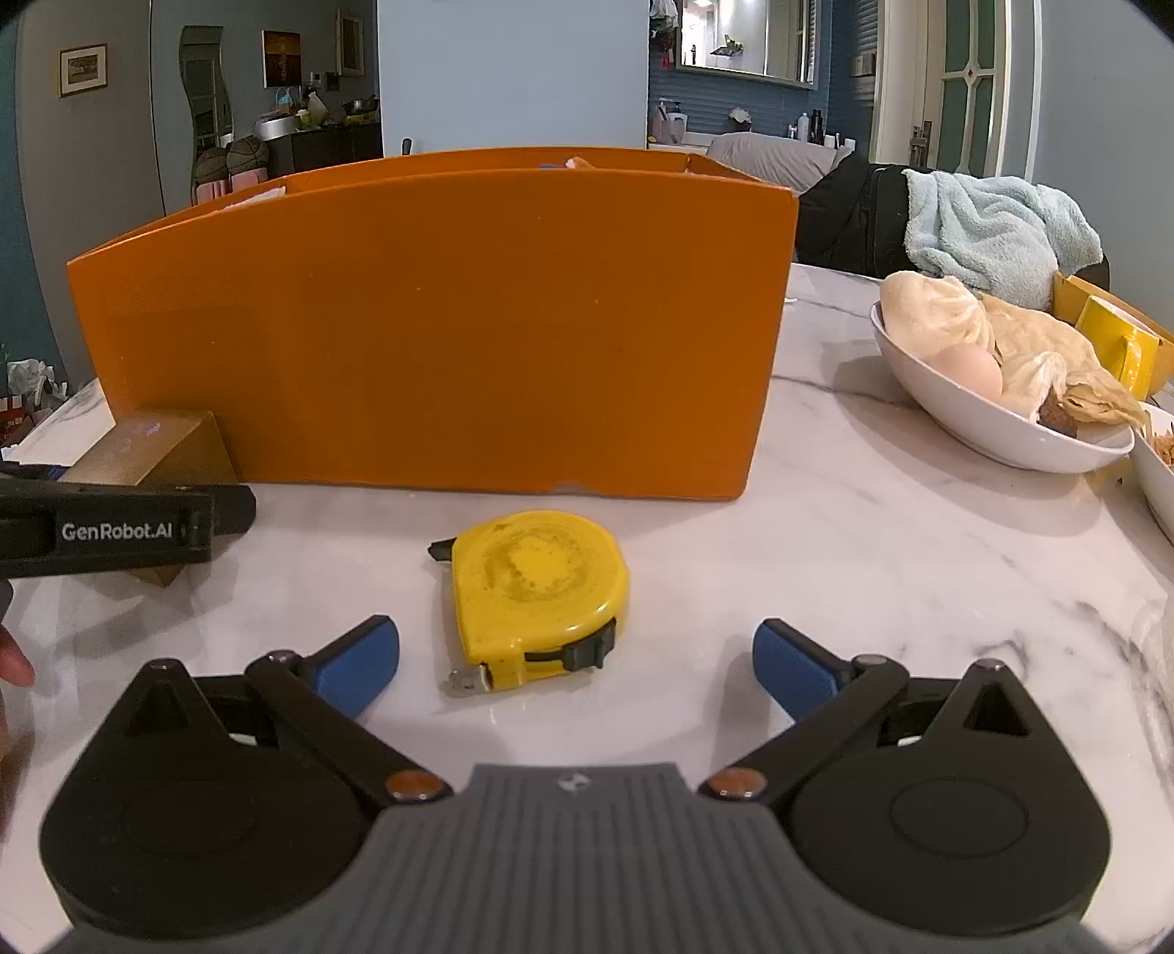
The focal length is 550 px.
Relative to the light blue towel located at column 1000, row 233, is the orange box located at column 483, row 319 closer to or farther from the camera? Closer.
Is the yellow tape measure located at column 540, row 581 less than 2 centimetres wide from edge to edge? Nope.
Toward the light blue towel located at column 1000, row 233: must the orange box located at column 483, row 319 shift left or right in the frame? Right.
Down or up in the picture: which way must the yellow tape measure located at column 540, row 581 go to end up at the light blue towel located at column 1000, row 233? Up.
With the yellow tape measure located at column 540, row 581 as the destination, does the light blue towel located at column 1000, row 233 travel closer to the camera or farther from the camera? Closer.
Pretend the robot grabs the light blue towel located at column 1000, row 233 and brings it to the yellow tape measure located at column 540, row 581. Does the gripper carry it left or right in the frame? Left.
